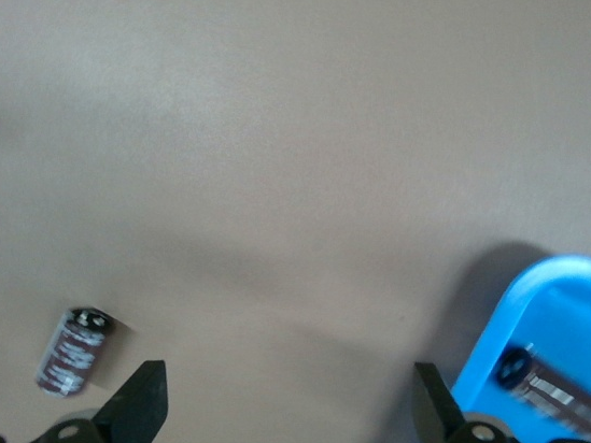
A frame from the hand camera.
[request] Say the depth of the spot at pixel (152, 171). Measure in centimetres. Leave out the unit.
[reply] 26.3
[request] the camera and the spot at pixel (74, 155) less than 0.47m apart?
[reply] Yes.
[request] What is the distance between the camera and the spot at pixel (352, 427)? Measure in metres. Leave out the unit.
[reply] 0.270
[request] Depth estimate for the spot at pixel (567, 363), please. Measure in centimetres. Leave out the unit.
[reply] 25.4
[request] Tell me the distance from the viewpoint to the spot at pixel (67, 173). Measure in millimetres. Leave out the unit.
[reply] 267
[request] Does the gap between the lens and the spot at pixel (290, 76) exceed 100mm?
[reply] Yes.
